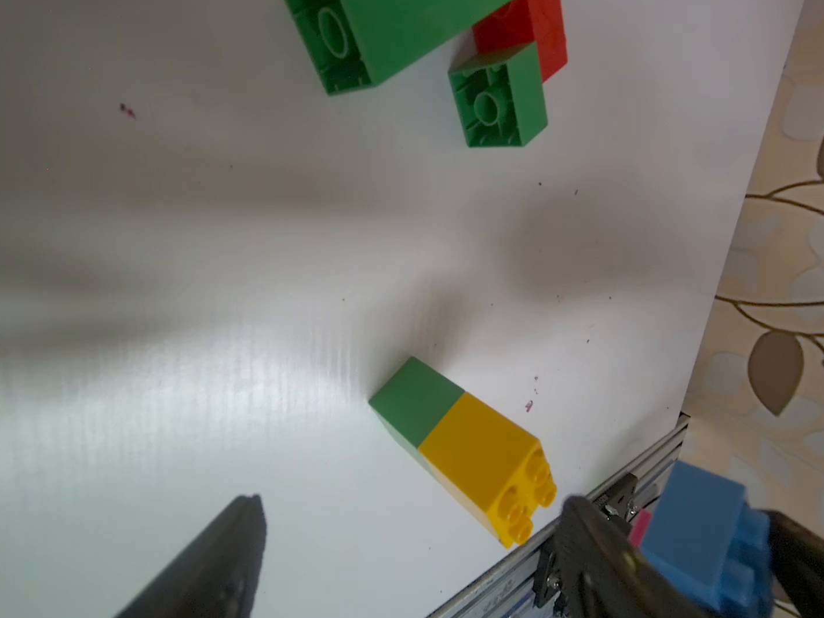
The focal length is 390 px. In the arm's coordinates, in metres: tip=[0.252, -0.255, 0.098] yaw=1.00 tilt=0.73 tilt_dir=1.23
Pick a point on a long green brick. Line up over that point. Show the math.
Long green brick: pixel (376, 6)
Where the gripper would land: (280, 384)
Offset right in the picture ≈ 0.026 m
Offset up in the picture ≈ 0.117 m
Picture right, in the arm's axes = (cos(yaw), sin(yaw)) = (cos(1.00), sin(1.00)) = (0.540, 0.841)
Picture up, in the arm's axes = (-sin(yaw), cos(yaw)) = (-0.841, 0.540)
Move = offset right × picture right + offset up × picture up = 0.026 × (0.540, 0.841) + 0.117 × (-0.841, 0.540) = (-0.084, 0.085) m
Goal = tip + move = (0.252, -0.255) + (-0.084, 0.085) = (0.168, -0.170) m
Distance to move = √((-0.084)² + 0.085²) = 0.120 m
Already lined up (within 0.02 m)? 0.120 ≥ 0.02, so no
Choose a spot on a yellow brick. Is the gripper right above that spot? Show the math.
Yellow brick: pixel (485, 458)
Where the gripper would land: (280, 384)
Offset right in the picture ≈ 0.050 m
Offset up in the picture ≈ -0.020 m
Picture right, in the arm's axes = (cos(yaw), sin(yaw)) = (cos(1.00), sin(1.00)) = (0.540, 0.841)
Picture up, in the arm's axes = (-sin(yaw), cos(yaw)) = (-0.841, 0.540)
Move = offset right × picture right + offset up × picture up = 0.050 × (0.540, 0.841) + (-0.020) × (-0.841, 0.540) = (0.044, 0.031) m
Goal = tip + move = (0.252, -0.255) + (0.044, 0.031) = (0.296, -0.224) m
Distance to move = √(0.044² + 0.031²) = 0.054 m
Lined up (within 0.02 m)? 0.054 ≥ 0.02, so no
